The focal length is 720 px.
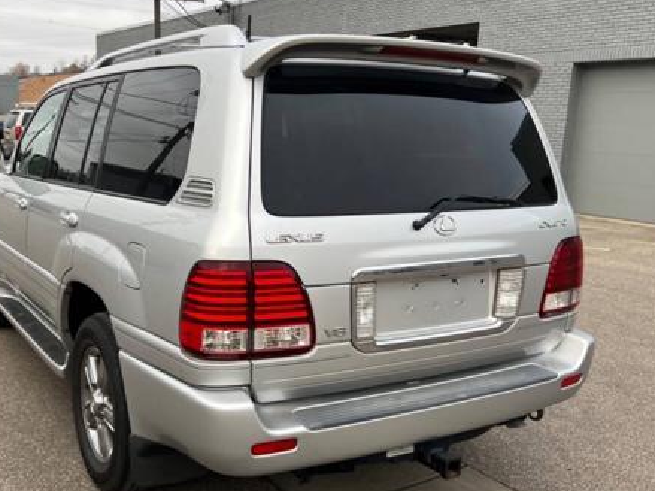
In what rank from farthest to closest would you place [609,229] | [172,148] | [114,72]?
1. [609,229]
2. [114,72]
3. [172,148]

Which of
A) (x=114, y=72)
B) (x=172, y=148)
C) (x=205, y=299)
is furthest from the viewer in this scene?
(x=114, y=72)

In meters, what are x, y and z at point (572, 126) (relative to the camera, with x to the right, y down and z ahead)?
(4.96, -2.41, 15.30)

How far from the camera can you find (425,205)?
2.71 meters

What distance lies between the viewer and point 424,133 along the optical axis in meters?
2.83

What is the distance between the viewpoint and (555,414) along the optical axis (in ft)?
14.2

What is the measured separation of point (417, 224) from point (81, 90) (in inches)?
86.8

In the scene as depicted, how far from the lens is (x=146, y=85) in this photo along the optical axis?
3.10m

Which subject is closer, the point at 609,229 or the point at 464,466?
the point at 464,466

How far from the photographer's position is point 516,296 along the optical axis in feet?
9.61

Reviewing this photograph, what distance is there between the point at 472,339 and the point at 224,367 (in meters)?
1.02

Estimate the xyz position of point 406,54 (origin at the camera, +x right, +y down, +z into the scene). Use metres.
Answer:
(0.29, -0.71, 2.78)

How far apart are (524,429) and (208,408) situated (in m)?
2.38

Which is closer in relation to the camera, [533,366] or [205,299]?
[205,299]

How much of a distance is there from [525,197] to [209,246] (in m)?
1.44

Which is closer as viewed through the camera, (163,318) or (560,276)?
(163,318)

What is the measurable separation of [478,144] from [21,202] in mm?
2652

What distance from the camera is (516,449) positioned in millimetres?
3822

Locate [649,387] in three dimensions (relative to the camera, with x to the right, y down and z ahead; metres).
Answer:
(2.13, 0.95, 4.92)

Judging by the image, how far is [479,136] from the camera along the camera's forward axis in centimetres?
302

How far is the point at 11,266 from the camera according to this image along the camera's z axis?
174 inches

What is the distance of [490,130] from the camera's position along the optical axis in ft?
10.1

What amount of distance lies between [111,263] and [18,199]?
172 centimetres
